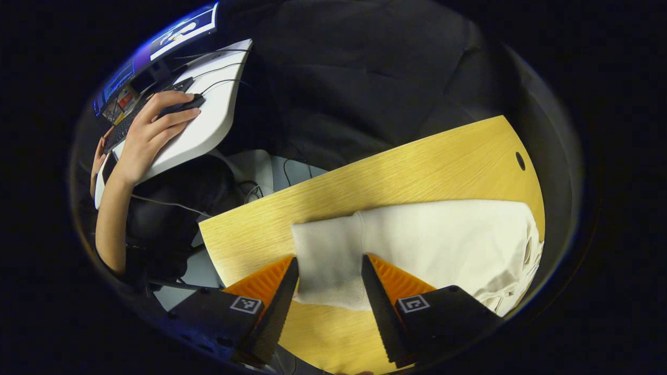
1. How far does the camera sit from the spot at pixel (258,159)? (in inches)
It's about 38.1in away.
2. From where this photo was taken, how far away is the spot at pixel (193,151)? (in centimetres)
15.1cm, roughly.
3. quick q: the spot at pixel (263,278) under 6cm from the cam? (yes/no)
No.
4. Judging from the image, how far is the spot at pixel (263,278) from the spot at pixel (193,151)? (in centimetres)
About 18.0cm apart.
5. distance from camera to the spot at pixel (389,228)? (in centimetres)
Somewhere near 15.3cm.
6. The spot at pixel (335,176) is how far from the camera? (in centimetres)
The camera is 16.7cm from the spot at pixel (335,176).
